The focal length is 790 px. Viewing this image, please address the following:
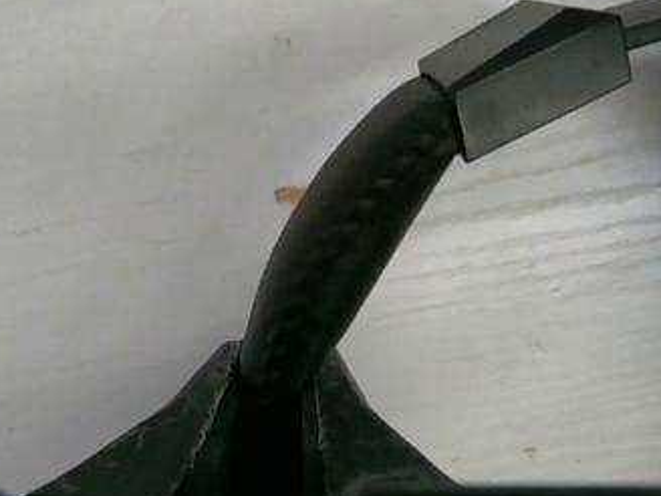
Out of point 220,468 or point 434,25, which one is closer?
point 220,468

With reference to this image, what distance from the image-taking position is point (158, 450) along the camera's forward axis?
0.308ft

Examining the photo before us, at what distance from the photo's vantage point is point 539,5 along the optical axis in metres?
0.117

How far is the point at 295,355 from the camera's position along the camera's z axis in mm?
111

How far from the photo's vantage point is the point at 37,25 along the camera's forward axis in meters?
0.153

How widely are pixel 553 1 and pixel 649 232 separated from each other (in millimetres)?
52

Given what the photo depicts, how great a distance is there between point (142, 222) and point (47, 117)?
0.092 feet

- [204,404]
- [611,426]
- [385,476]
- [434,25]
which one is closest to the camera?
[385,476]

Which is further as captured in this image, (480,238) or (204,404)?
(480,238)

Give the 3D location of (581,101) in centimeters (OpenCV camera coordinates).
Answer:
(3.5, -2.0, 11.0)

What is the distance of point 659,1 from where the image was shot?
0.126 meters

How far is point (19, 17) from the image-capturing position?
15.3cm

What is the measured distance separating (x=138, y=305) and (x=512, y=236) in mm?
81

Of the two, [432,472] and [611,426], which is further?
[611,426]

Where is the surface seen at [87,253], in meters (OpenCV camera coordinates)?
(-0.051, 0.001, 0.166)

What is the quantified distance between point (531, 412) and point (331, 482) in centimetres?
10.5

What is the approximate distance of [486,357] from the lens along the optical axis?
0.571 ft

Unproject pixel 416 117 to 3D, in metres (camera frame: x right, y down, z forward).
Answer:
(0.012, -0.018, 0.109)

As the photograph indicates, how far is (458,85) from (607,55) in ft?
0.071

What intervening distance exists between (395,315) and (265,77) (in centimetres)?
5.7

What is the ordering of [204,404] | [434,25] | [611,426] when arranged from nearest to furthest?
[204,404]
[434,25]
[611,426]

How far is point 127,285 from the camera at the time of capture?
6.61 inches

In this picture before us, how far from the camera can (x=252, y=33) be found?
15.5cm
